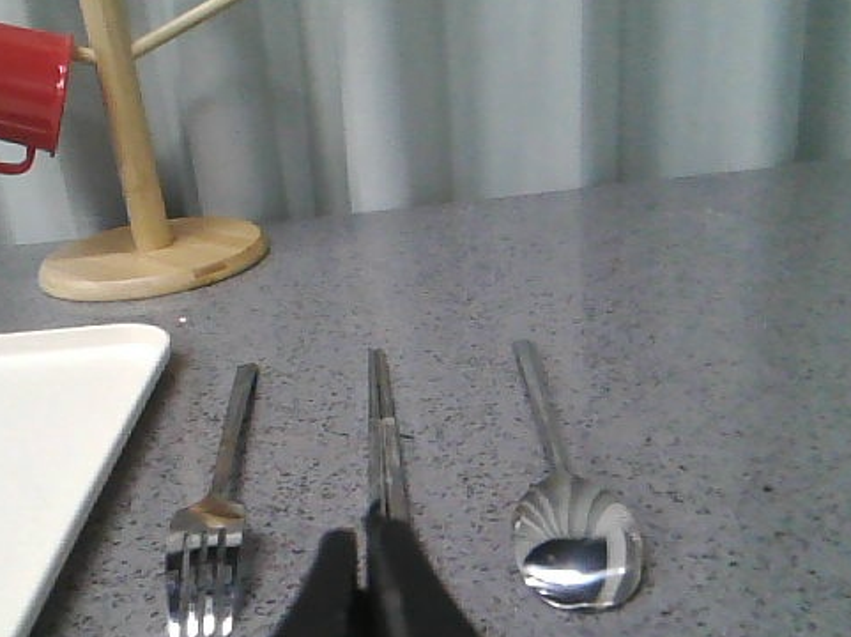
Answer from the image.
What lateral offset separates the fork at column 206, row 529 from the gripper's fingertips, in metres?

0.048 metres to the left

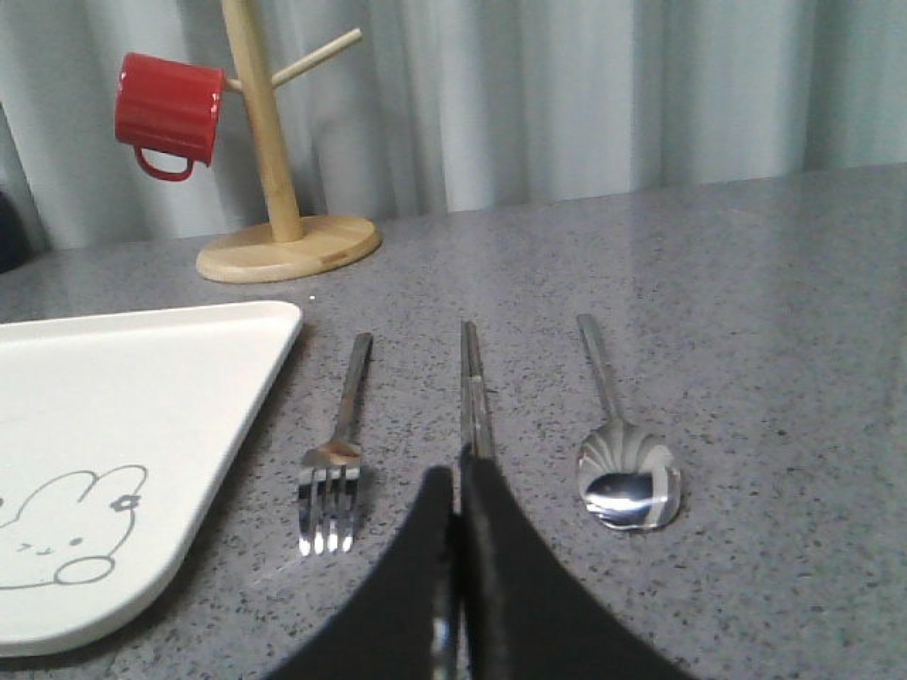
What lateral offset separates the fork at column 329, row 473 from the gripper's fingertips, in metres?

0.049 metres to the left

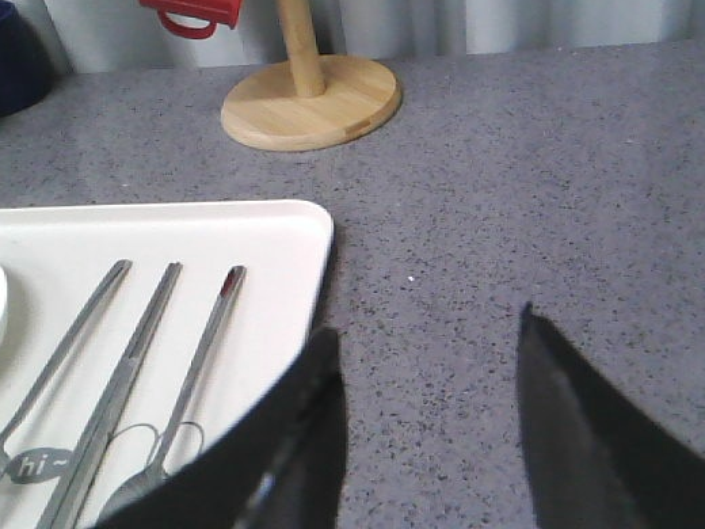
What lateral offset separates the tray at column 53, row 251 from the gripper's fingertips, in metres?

0.238 metres to the left

